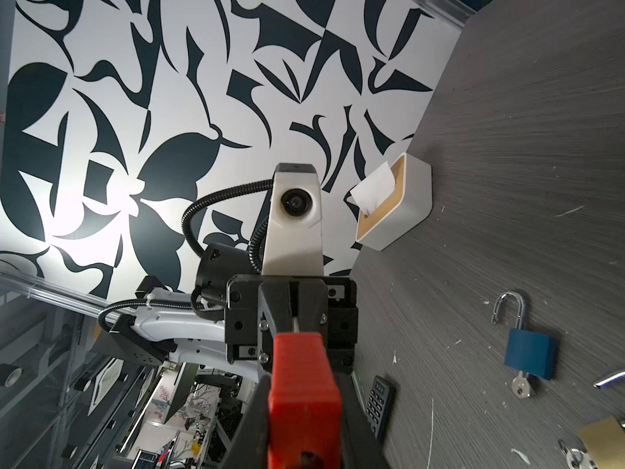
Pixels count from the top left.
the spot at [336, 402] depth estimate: 0.071 m
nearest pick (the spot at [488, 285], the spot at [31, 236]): the spot at [488, 285]
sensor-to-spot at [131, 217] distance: 0.702 m
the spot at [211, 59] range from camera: 0.625 m
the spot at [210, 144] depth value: 0.673 m
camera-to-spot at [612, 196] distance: 0.238 m
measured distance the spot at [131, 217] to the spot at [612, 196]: 0.887 m
